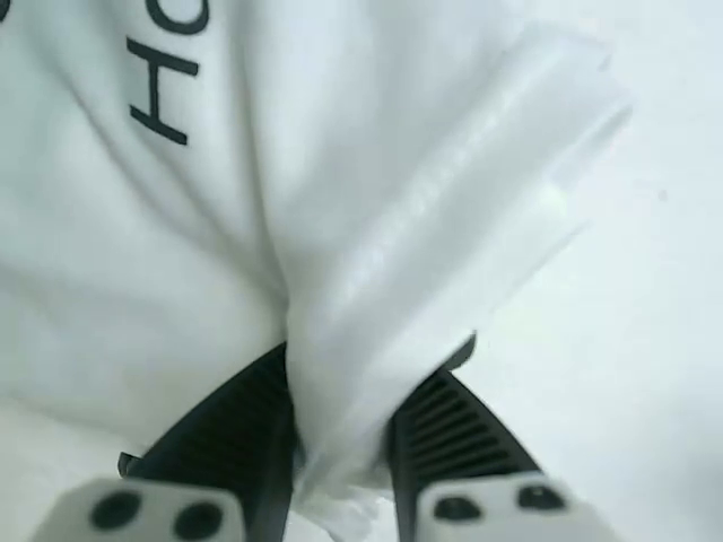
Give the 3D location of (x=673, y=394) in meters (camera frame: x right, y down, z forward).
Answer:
(0.137, 0.056, 0.231)

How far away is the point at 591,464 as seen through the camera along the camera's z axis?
23.6 cm

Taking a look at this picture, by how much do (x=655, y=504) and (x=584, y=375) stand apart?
7.8 centimetres

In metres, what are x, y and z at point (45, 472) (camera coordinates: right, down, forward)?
(-0.139, 0.086, 0.217)

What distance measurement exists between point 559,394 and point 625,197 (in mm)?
90

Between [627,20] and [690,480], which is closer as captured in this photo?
[627,20]

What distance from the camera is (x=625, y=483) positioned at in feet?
0.78

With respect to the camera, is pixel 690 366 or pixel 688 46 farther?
pixel 690 366

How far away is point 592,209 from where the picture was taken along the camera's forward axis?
8.36 inches

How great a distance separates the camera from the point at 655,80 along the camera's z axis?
0.20 metres

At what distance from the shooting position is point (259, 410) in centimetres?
10.1

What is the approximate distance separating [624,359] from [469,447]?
0.539ft

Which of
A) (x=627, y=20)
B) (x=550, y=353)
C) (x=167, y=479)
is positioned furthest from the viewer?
(x=550, y=353)

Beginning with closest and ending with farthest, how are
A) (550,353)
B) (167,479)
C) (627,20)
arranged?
(167,479)
(627,20)
(550,353)

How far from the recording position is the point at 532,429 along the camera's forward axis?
0.23 m

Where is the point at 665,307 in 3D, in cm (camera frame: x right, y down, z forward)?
(12.8, 1.6, 22.3)

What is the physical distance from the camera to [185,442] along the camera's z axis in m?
0.09

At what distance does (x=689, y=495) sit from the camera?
24.3 centimetres

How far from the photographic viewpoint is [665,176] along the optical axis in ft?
0.69

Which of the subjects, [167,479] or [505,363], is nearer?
[167,479]

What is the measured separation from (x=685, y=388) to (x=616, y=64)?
145 millimetres

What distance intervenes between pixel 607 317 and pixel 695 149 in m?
0.08
